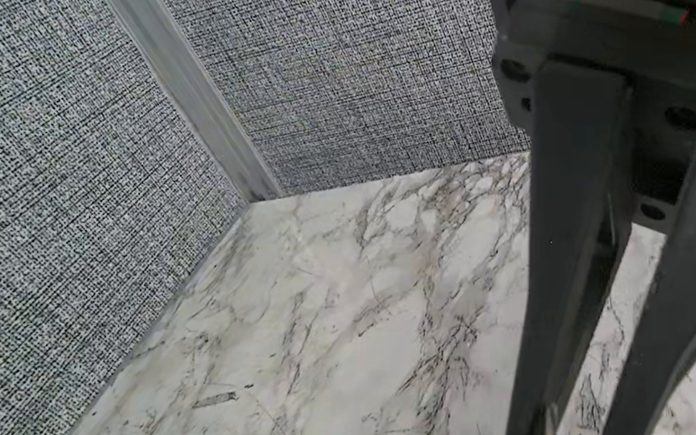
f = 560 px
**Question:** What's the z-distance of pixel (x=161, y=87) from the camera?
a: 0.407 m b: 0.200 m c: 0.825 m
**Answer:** c

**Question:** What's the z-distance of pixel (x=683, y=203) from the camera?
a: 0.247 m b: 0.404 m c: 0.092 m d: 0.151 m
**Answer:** c

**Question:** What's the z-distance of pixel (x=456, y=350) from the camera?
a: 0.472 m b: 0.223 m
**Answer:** a

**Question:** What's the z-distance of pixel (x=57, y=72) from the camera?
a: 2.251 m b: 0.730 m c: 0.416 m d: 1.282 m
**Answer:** b

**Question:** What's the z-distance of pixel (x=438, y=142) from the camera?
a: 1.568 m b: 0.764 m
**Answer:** b

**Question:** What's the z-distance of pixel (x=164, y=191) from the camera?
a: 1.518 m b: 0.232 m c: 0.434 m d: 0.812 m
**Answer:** d

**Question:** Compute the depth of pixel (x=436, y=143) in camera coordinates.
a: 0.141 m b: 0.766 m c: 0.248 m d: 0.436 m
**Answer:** b

